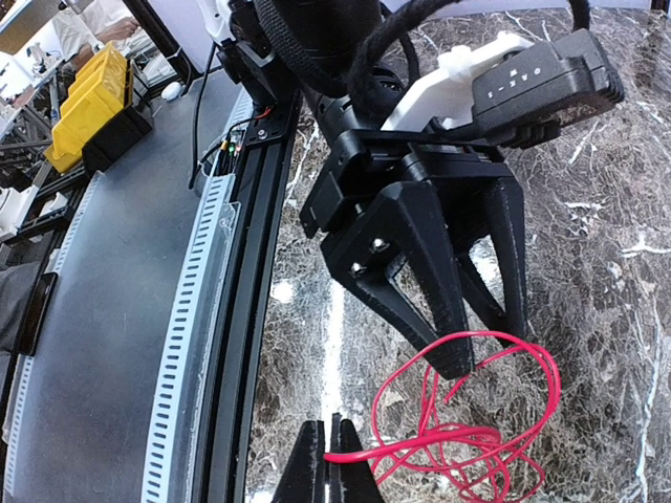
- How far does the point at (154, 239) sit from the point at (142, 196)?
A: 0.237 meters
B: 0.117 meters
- B
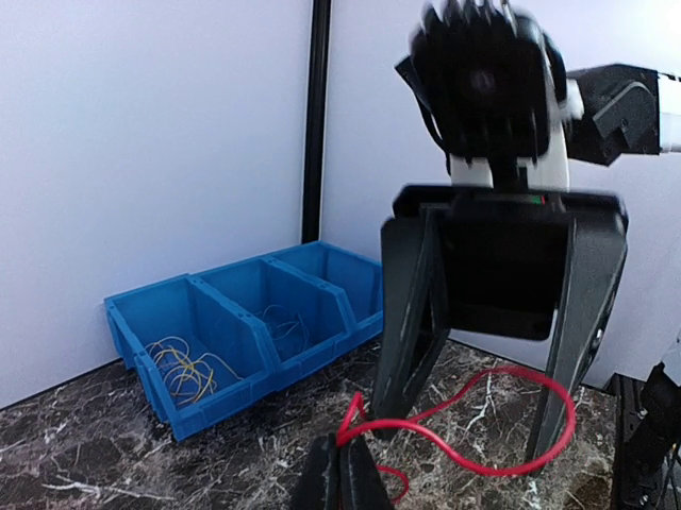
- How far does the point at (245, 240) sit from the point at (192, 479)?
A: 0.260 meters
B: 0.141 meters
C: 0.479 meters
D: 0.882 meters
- C
